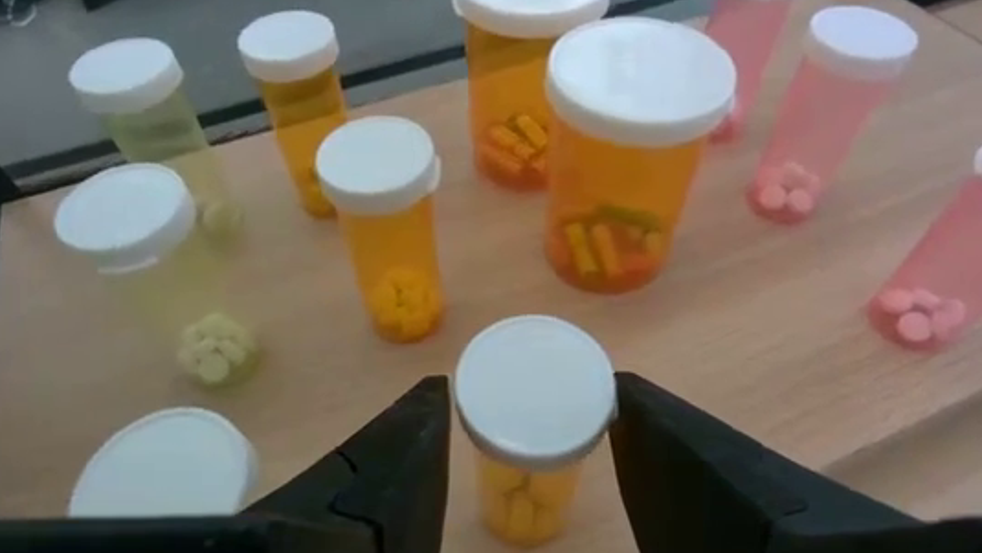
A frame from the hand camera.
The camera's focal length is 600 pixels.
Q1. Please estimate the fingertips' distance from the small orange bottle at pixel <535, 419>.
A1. The distance separating the small orange bottle at pixel <535, 419> from the fingertips is 0.5 in.

